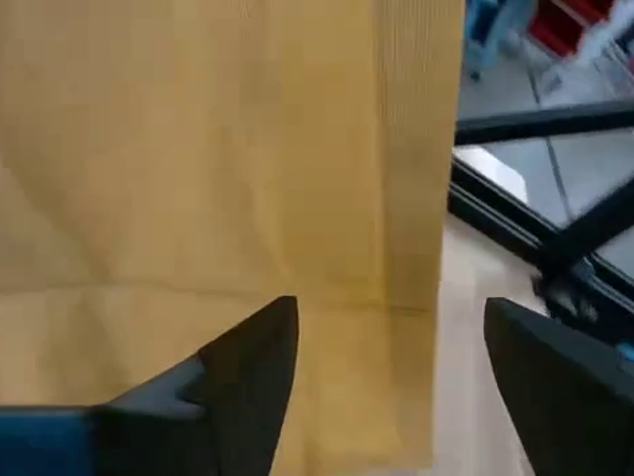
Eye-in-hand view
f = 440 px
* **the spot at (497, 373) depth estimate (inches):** 3.7
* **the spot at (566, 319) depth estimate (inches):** 16.9
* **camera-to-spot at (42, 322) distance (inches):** 7.9
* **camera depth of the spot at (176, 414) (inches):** 2.0
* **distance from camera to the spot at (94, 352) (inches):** 7.9
